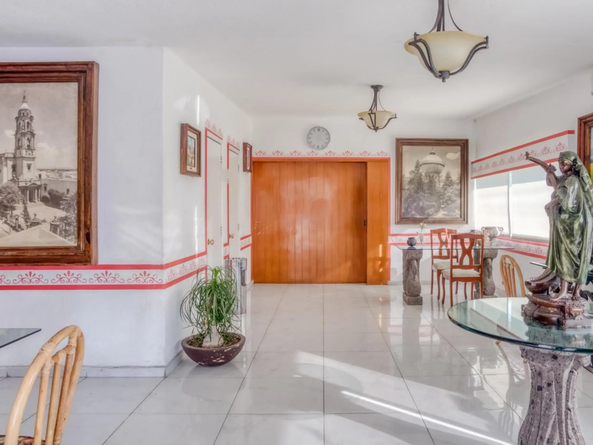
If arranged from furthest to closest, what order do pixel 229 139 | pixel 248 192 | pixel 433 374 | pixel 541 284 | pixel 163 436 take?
pixel 248 192 > pixel 229 139 > pixel 433 374 > pixel 163 436 > pixel 541 284

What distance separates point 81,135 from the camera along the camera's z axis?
3.35 m

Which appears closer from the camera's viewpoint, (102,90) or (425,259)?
(102,90)

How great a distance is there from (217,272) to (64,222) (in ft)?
3.98

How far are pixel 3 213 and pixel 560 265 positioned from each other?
12.3 ft

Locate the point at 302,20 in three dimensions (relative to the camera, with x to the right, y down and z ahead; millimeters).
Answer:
(43, -1355, 2839)

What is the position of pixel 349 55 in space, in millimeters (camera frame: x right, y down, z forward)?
(444, -1393, 3522)

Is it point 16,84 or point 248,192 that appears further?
point 248,192

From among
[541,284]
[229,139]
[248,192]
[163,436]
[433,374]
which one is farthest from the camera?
[248,192]

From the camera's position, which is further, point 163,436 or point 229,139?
point 229,139

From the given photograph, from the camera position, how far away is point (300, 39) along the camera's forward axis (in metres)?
3.18

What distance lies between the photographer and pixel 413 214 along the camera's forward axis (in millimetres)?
6595

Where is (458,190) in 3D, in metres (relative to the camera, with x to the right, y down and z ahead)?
(2.54, -0.50, 6.57)

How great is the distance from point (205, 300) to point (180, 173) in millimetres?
1097

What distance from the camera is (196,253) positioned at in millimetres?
4100

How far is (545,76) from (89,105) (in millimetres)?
4140

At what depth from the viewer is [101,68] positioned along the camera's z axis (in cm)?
339

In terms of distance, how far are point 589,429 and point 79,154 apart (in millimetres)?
3881

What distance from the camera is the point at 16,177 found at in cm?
339

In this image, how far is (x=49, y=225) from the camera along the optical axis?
337cm

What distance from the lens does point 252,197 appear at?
22.4ft

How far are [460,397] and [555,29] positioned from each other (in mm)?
2654

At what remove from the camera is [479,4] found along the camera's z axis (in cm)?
257
